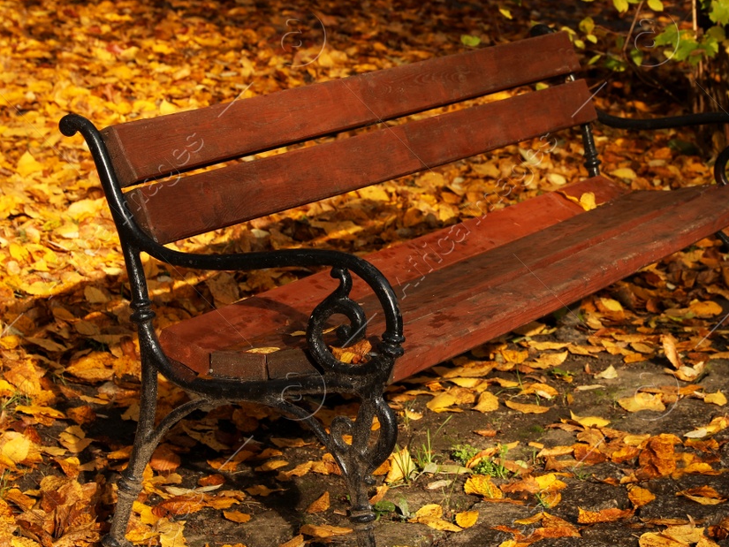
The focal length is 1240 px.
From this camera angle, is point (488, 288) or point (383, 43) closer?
point (488, 288)

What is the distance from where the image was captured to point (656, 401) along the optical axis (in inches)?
146

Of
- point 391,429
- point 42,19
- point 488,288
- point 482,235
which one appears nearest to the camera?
point 391,429

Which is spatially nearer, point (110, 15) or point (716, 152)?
point (716, 152)

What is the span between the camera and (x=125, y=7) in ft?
23.0

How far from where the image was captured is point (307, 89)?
3.37m

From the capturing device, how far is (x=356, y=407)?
148 inches

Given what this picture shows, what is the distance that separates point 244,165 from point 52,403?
1022 mm

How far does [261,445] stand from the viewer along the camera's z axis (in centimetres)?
356

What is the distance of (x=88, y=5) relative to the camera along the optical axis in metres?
6.99

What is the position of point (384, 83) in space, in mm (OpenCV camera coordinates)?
(59, -550, 3576)

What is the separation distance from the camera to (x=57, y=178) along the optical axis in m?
5.02

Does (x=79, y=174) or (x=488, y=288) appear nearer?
(x=488, y=288)

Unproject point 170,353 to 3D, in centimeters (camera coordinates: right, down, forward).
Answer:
(-45, 19, 297)

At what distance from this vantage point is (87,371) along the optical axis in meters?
3.85

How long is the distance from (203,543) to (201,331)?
50 centimetres

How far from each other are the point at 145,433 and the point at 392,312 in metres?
0.74

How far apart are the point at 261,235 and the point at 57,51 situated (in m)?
2.16

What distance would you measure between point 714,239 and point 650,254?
160 cm

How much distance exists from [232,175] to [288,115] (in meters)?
0.30

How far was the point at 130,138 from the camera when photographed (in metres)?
2.93

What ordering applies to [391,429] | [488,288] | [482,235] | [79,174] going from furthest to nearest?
[79,174], [482,235], [488,288], [391,429]

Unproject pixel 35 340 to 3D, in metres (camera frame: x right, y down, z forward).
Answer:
(-1.02, 0.21, 3.97)
